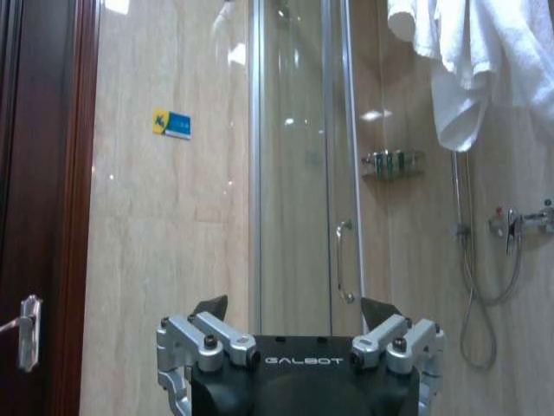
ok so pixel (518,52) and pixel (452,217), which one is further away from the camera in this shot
Pixel (452,217)
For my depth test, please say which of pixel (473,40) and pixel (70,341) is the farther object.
Pixel (70,341)
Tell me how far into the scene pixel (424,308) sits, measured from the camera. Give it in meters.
1.28 m
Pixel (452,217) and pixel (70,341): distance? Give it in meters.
1.40 m
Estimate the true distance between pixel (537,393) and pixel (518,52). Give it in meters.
0.97 m
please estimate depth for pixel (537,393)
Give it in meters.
0.96 m
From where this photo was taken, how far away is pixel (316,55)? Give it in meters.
0.85 m
